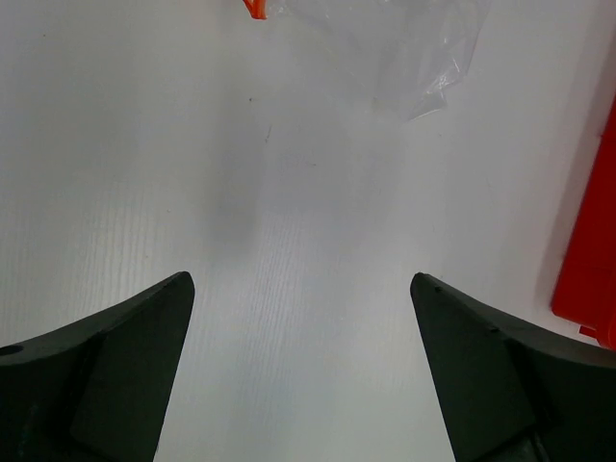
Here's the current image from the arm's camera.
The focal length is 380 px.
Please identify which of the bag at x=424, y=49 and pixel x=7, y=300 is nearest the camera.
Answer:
pixel x=7, y=300
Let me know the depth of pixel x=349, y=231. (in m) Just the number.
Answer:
0.345
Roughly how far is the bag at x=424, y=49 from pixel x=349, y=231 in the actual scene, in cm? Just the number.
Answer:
18.8
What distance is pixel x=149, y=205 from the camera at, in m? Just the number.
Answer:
0.297
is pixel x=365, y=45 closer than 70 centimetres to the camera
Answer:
Yep.
